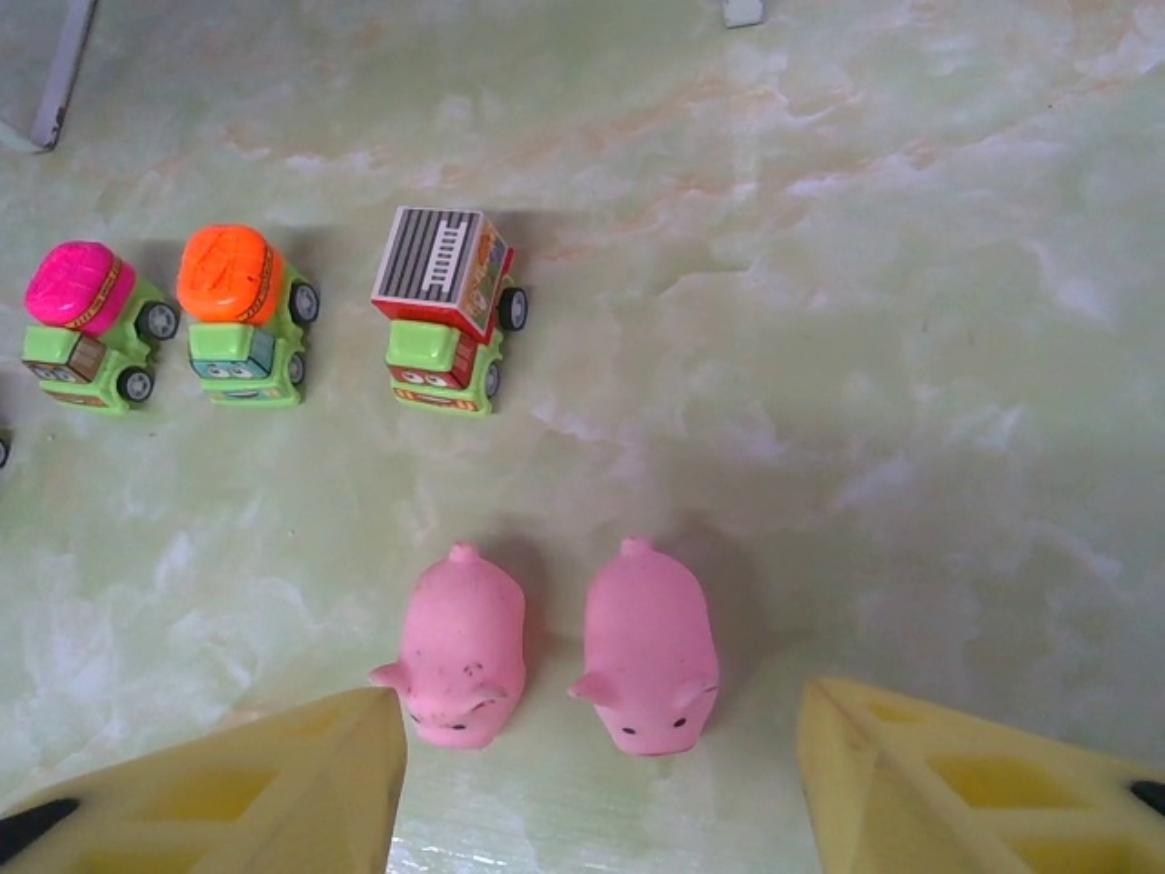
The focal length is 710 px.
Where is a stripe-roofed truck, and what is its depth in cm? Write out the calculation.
Pixel: (446, 292)
Endpoints: (433, 409), (464, 211)
Size in the image = √((464 - 433)² + (409 - 211)²) = 200 px
Actual size ≈ 5.6 cm
Depth = focal length · actual size / size in the image = 710 · 5.6 / 200 = 19.9 cm
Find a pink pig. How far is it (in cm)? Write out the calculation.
Pixel: (459, 672)
Endpoints: (419, 734), (504, 572)
Size in the image = √((504 - 419)² + (734 - 572)²) = 183 px
Actual size ≈ 4.4 cm
Depth = focal length · actual size / size in the image = 710 · 4.4 / 183 = 17.1 cm
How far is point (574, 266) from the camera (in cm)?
21.7
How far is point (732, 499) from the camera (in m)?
0.187
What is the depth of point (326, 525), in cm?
21.3
